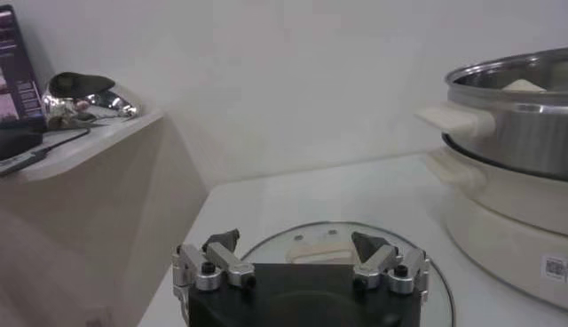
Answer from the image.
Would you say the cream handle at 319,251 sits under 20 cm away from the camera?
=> Nope.
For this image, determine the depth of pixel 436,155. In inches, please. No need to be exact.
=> Roughly 14 in from the viewpoint.
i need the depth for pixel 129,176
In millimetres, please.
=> Roughly 727 mm.
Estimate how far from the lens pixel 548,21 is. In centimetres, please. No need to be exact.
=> I'd say 56 cm.
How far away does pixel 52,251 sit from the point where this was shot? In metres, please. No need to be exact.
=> I'd estimate 0.83 m.
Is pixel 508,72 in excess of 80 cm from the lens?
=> Nope.
